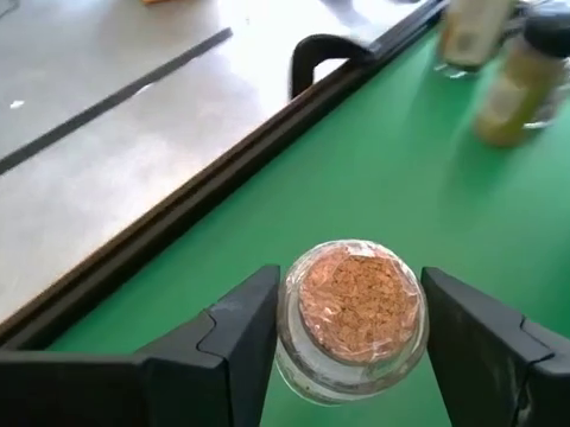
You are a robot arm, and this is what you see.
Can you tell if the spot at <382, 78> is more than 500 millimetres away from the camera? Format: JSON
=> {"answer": false}
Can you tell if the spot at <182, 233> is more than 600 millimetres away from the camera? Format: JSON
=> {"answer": false}
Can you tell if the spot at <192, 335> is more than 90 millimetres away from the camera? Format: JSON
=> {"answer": false}
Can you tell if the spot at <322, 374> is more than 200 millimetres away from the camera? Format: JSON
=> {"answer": false}
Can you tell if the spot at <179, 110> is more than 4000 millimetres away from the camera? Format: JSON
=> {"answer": false}
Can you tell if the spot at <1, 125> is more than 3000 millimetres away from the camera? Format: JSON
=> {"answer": false}
